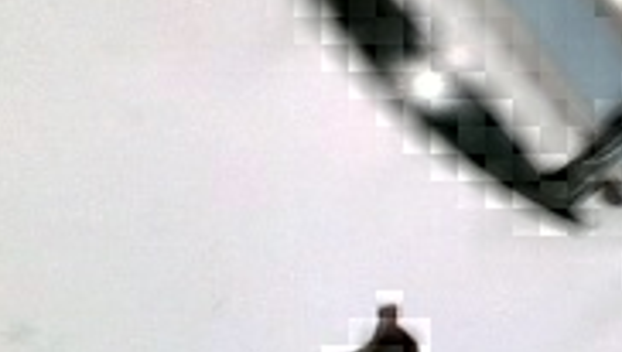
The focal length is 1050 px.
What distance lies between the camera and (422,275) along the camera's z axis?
47.7 cm

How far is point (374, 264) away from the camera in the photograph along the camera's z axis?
481 mm

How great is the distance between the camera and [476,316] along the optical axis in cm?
47.6

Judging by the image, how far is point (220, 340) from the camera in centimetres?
49.7

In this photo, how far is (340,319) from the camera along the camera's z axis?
19.19 inches
